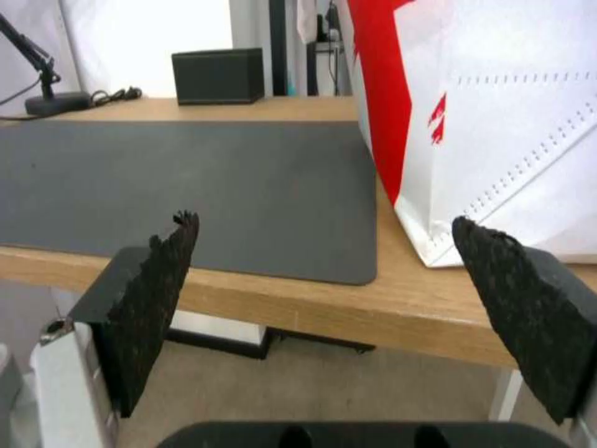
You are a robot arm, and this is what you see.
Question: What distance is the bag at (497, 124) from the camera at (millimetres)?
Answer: Its depth is about 177 millimeters.

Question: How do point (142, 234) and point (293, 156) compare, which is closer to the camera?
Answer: The nearer one is point (142, 234).

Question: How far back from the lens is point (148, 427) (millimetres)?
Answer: The camera is 1058 millimeters from point (148, 427).

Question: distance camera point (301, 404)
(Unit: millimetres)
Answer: That's 1096 millimeters.

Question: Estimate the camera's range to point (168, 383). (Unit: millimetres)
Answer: Around 1169 millimeters.

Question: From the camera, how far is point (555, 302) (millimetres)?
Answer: Roughly 79 millimeters from the viewpoint.

